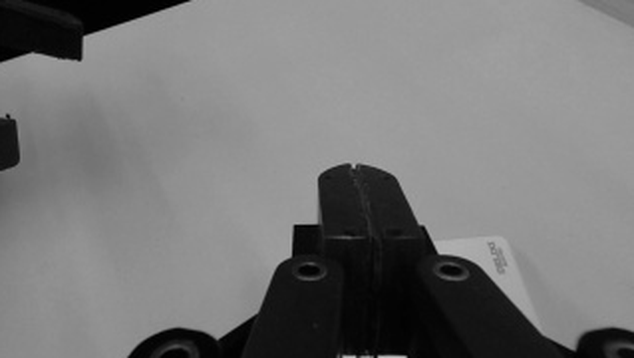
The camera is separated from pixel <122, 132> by 28.4cm.
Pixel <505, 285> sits 17.4cm from the camera.
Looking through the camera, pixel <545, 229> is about 21.5cm away.
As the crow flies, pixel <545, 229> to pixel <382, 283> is 17.4cm.
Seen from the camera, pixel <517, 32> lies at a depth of 31.7cm.
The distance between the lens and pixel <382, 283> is 7.5cm.
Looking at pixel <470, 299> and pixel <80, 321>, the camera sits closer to pixel <470, 299>.
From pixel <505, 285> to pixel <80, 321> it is 19.2cm.
